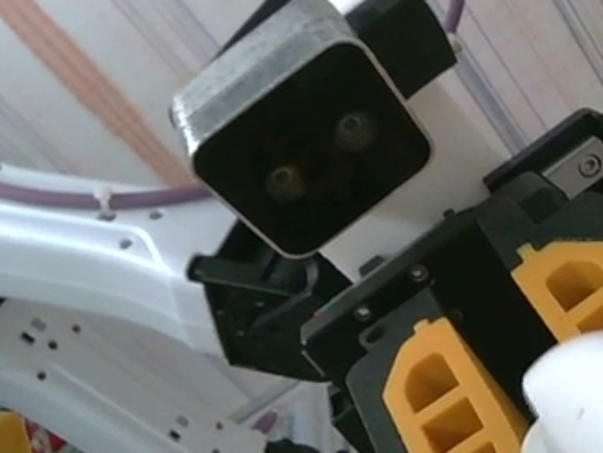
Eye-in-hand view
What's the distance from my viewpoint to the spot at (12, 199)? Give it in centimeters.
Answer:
Maybe 35.7 cm.
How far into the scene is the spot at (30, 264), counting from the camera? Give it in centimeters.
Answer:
34.9 cm, roughly.
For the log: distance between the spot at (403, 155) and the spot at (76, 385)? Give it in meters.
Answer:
0.345 m or so.
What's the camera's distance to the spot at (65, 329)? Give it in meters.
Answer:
The spot at (65, 329) sits about 0.451 m away.
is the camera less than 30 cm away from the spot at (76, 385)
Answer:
No
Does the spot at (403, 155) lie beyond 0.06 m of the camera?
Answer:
Yes
